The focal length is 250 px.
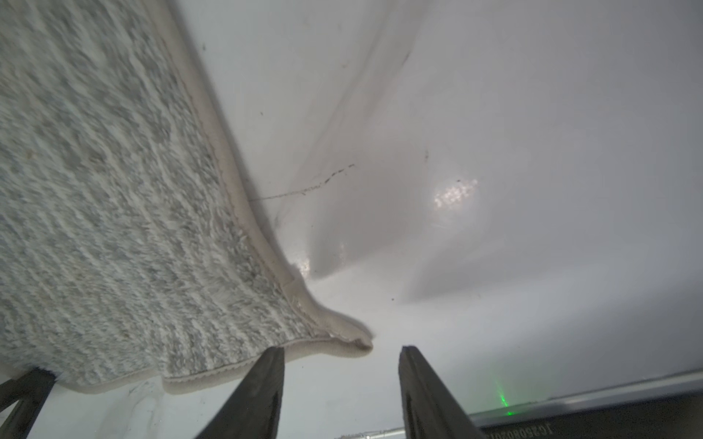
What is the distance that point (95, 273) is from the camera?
0.410 feet

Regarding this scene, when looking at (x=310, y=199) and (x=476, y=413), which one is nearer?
(x=310, y=199)

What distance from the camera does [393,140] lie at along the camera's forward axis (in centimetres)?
8.6

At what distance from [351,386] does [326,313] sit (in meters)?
0.049

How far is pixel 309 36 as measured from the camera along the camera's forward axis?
0.256 feet

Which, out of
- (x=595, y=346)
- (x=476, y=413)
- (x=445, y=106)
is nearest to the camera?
(x=445, y=106)

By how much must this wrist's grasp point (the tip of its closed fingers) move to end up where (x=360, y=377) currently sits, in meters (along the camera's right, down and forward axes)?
(0.008, 0.030, 0.039)

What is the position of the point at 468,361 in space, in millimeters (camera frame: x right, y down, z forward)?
(60, 65, 120)

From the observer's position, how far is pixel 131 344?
0.144m

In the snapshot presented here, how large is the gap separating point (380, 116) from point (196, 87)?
66mm

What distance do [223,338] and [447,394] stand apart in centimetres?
11.4

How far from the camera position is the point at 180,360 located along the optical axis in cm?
14.4

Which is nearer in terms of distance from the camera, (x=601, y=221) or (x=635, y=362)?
(x=601, y=221)

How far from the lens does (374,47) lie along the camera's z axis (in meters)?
0.077

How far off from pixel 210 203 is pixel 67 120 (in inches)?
2.40

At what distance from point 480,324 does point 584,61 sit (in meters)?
0.096

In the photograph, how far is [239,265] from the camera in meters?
0.113

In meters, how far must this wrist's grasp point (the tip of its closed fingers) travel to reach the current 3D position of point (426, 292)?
0.043

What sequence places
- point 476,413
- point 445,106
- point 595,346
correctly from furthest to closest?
point 476,413, point 595,346, point 445,106

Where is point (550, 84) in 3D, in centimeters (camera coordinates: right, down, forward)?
(6.2, -3.8, 7.4)

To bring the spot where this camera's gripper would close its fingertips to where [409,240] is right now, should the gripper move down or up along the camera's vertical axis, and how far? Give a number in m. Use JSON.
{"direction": "up", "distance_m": 0.042}

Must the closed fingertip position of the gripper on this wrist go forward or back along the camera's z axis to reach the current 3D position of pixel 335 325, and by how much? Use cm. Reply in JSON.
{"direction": "forward", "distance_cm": 2.7}

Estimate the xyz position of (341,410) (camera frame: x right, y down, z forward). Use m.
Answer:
(-0.002, 0.107, 0.147)

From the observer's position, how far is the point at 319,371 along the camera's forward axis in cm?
13.6

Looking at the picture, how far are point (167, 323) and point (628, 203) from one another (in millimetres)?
207

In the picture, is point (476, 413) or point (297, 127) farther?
point (476, 413)

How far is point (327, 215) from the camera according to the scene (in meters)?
0.101
